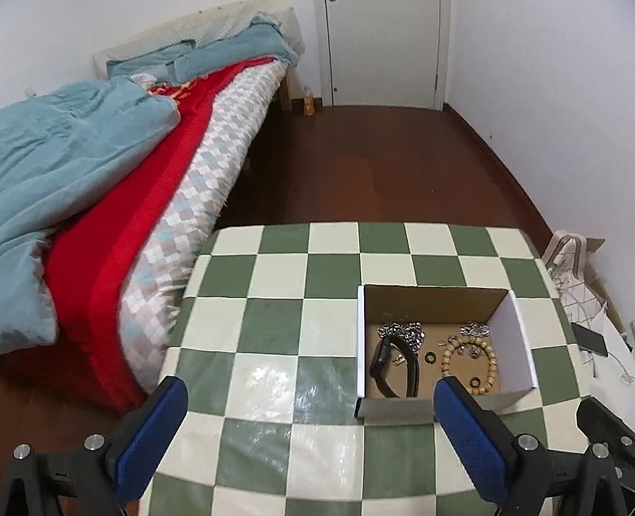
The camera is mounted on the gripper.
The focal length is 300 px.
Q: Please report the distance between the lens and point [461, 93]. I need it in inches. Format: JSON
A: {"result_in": 65.8}
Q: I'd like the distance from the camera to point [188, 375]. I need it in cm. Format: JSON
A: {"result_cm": 31.2}
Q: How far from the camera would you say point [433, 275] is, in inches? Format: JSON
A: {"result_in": 15.5}
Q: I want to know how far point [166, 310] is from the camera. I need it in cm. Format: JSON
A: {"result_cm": 39.0}
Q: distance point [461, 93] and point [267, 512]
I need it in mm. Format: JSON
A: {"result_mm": 2269}
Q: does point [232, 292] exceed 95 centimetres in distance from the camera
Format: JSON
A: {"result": false}
